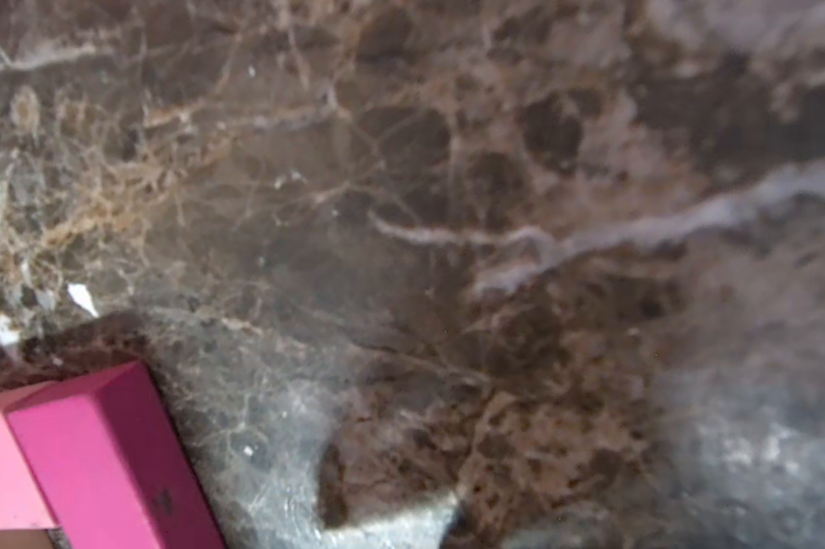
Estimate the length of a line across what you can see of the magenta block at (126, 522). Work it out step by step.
Real span: about 3.1 cm
Edge pixels: (74, 547), (199, 488)
Apparent span = sqrt((199 - 74)^2 + (547 - 488)^2) = 138 px
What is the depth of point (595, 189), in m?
0.07
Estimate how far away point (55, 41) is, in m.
0.09
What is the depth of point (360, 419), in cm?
9.2
